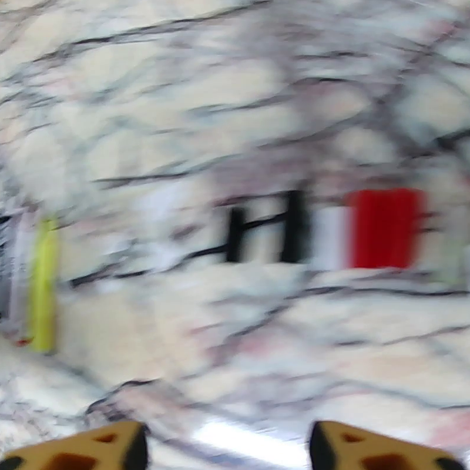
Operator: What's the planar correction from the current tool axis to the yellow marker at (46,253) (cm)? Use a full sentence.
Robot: The sideways and vertical offset from the gripper's axis to the yellow marker at (46,253) is 15.6 centimeters to the left and 8.2 centimeters down.
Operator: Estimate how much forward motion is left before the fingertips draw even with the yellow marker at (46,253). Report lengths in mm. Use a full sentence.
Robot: Along where the gripper points, the separation between its tips and the yellow marker at (46,253) is 195 millimeters.
